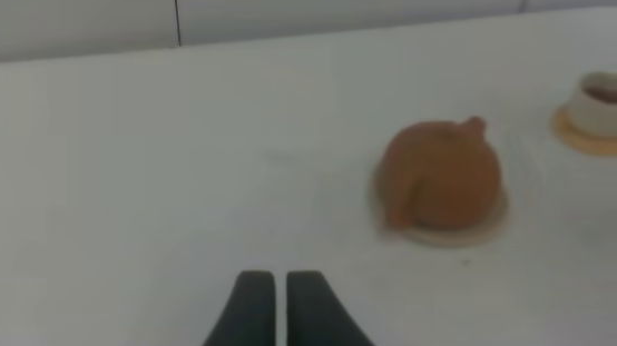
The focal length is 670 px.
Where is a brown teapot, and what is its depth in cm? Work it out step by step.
Location: (437, 179)
Edges: (376, 182), (499, 170)
Apparent size = √((499 - 376)² + (182 - 170)²) = 124 px
Physical size ≈ 9.4 cm
Distance = focal length · physical size / apparent size = 670 · 9.4 / 124 = 50.8 cm
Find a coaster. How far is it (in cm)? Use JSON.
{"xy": [600, 146], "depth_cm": 60.1}
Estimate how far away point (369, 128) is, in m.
0.62
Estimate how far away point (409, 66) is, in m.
0.69
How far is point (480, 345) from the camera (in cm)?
45.1
